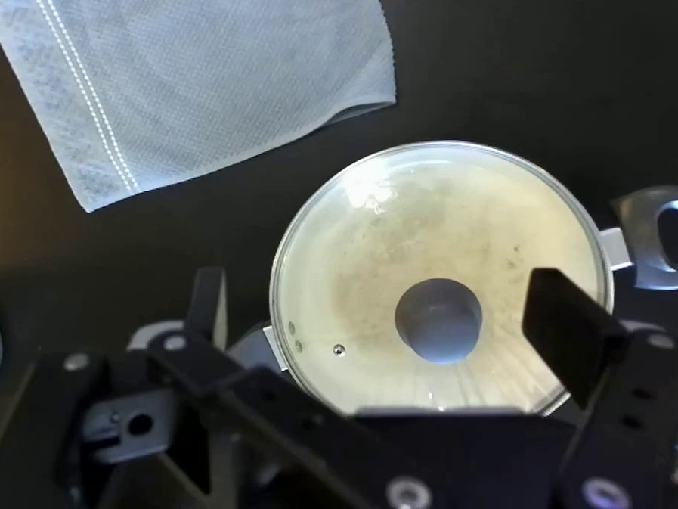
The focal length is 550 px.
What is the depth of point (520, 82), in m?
0.479
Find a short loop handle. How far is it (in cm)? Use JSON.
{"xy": [667, 237], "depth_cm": 42.6}
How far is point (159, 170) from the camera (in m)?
0.548
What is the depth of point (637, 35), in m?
0.457
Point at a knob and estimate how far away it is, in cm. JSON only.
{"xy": [438, 320], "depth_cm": 41.7}
